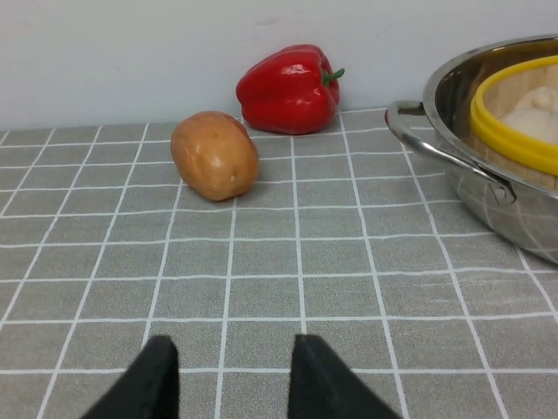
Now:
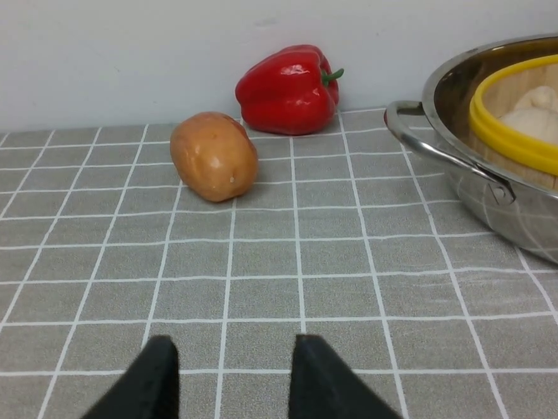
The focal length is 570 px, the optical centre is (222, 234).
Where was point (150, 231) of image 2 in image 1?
[151, 230]
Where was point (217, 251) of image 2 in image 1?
[218, 251]
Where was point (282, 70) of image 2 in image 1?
[283, 70]
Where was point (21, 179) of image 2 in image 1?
[22, 177]
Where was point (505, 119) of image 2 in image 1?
[505, 119]
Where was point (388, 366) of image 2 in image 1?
[388, 365]
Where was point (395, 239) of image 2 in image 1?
[395, 239]
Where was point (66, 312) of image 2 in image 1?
[66, 311]
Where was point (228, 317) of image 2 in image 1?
[228, 316]
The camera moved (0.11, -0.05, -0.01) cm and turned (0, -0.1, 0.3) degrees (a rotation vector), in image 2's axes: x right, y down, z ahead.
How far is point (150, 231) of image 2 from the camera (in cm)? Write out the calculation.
Match in image 1: (151, 230)
Lens distortion: small
Corrected for the turn = (151, 230) rotated by (0, 0.1, -0.3) degrees = (152, 230)
Disparity in x = 152 - 150 = 2 px, too small to triangulate
Depth ~ 42.4 cm
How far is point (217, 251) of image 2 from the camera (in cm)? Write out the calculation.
Match in image 1: (218, 251)
Lens distortion: small
Corrected for the turn = (218, 251) rotated by (0, 0.1, -0.3) degrees = (219, 251)
Disparity in x = 219 - 217 = 2 px, too small to triangulate
Depth ~ 39.9 cm
